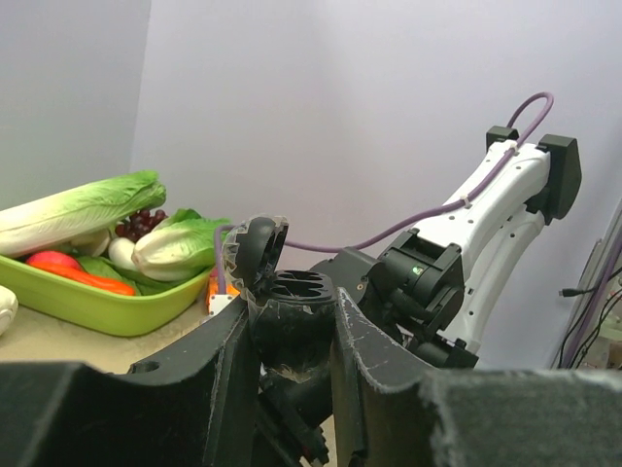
What's the depth of the point at [63, 349] in this frame? -> 0.501 metres.
From this vantage point, how far off is the point at [560, 189]? -> 0.435 metres.
The point at [458, 341] is how far from the camera? -> 0.454 metres.
How far into the scene is the point at [58, 97], counting from the camera? -> 0.702 metres.
Of the two, the point at [235, 178] and the point at [592, 246], which is closest to the camera? -> The point at [592, 246].
